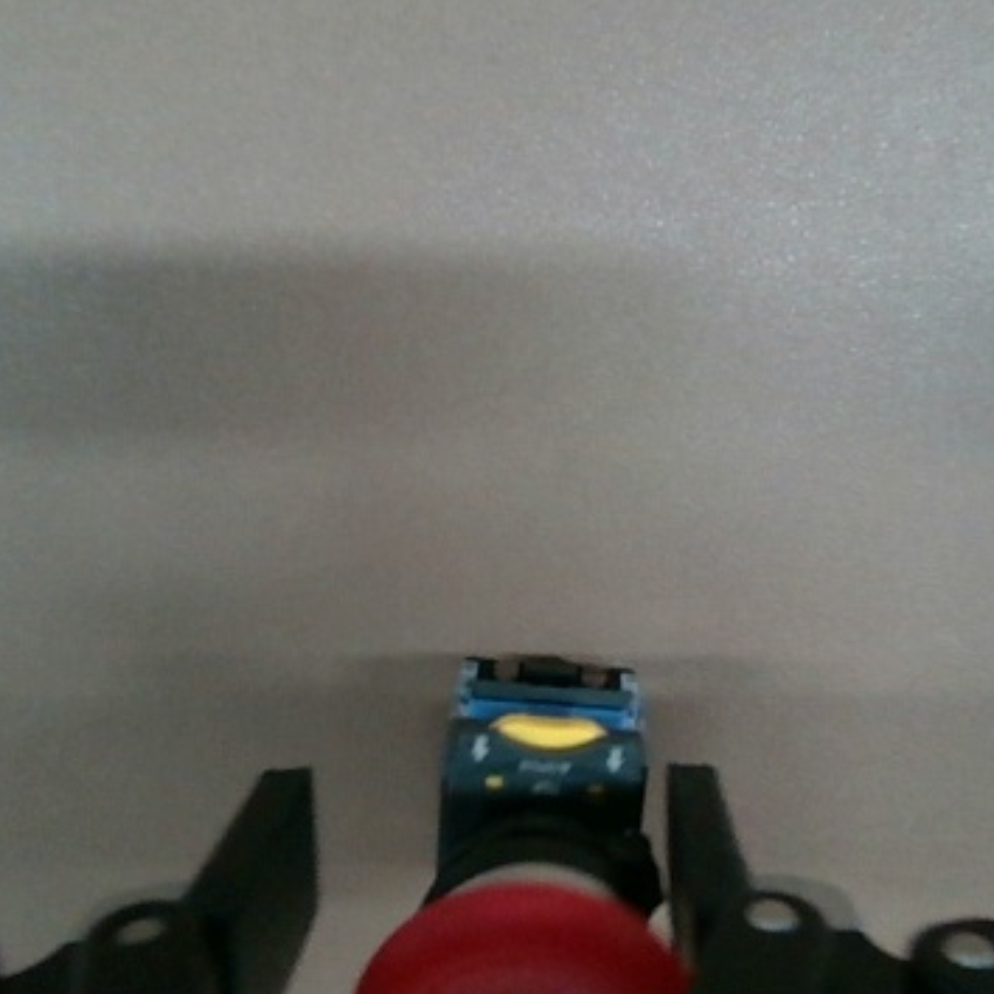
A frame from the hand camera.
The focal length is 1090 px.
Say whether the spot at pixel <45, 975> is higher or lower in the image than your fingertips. lower
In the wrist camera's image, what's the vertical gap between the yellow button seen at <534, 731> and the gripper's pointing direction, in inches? up by 0.5 inches
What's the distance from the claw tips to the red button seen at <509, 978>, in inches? 1.7 inches
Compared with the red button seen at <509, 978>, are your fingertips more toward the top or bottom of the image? top
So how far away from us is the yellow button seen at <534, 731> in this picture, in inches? 6.7 inches
